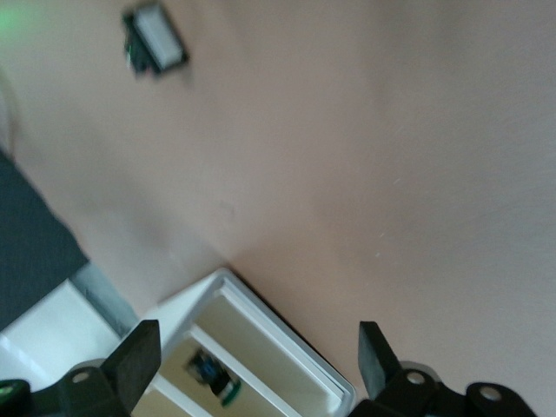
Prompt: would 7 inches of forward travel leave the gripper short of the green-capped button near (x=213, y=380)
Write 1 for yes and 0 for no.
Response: 1

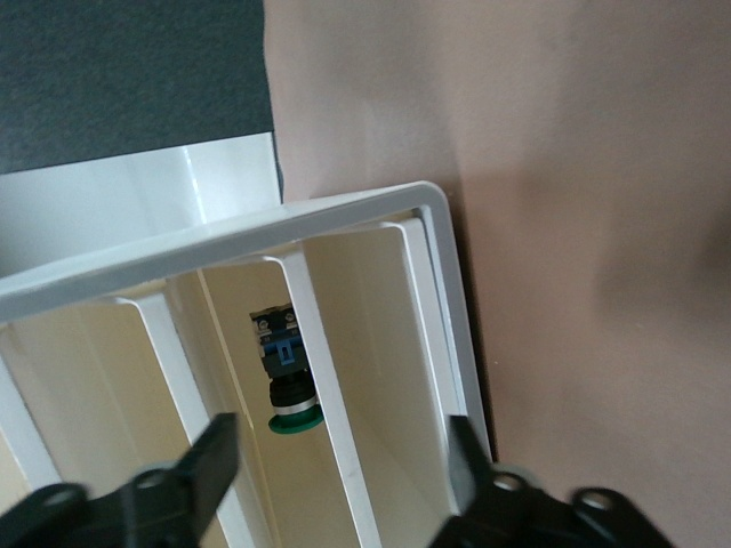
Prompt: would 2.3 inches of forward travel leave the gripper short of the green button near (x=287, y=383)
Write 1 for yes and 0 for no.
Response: 1

